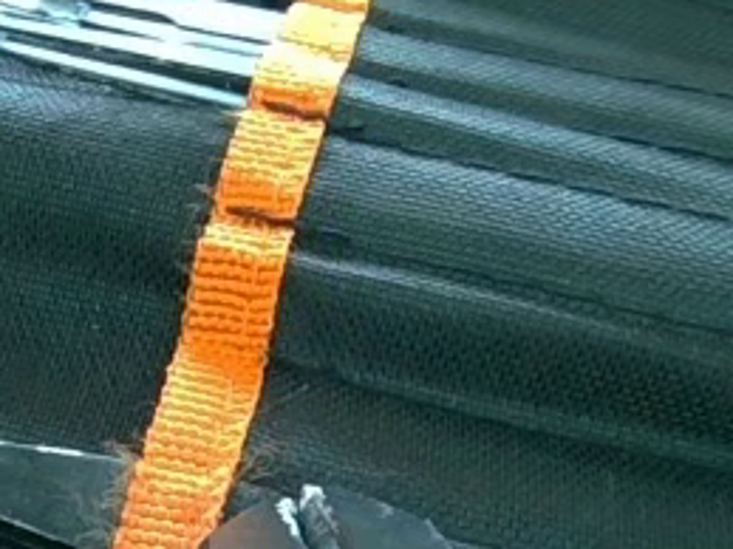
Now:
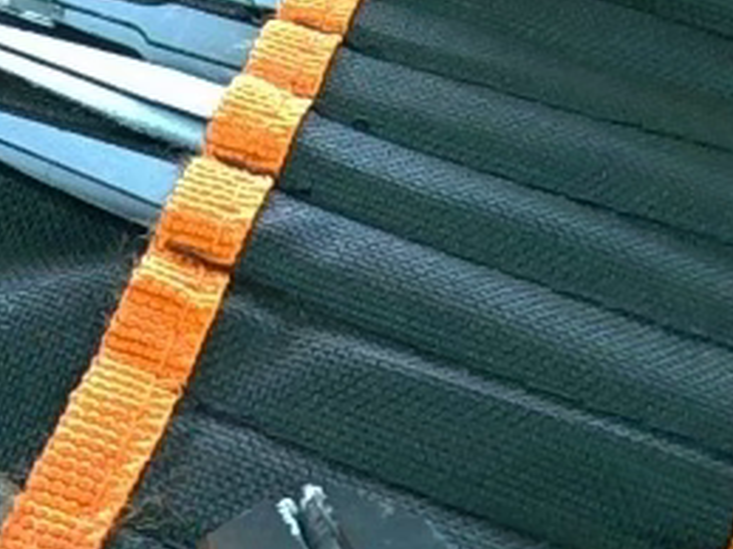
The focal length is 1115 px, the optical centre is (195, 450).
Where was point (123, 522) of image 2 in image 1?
[240, 475]
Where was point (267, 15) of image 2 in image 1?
[289, 1]
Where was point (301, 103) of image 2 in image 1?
[335, 81]
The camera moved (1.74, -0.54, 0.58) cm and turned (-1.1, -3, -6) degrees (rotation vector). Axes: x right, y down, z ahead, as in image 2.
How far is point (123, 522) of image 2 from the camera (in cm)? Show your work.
In image 1: (240, 475)
Lens distortion: small
Without the rotation = (240, 475) rotated by (1.1, 3, 6) degrees = (297, 461)
Parallax in x = 297 − 123 = 174 px
Pixels from centre = 297 − 195 = 102 px
Depth = (focal length × move right − pixels from centre × move ahead) ÷ parallax = (1115 × 1.74 − 102 × 0.58) ÷ 174 = (1940.1 − 59.16) ÷ 174 = 1880.94 ÷ 174 = 10.8 cm
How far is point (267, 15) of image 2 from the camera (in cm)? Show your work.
In image 1: (289, 1)
Lens distortion: small
Without the rotation = (289, 1) rotated by (1.1, 3, 6) degrees = (397, -12)
Parallax in x = 397 − 267 = 130 px
Pixels from centre = 397 − 195 = 202 px
Depth = (focal length × move right − pixels from centre × move ahead) ÷ parallax = (1115 × 1.74 − 202 × 0.58) ÷ 130 = (1940.1 − 117.16) ÷ 130 = 1822.94 ÷ 130 = 14.0 cm
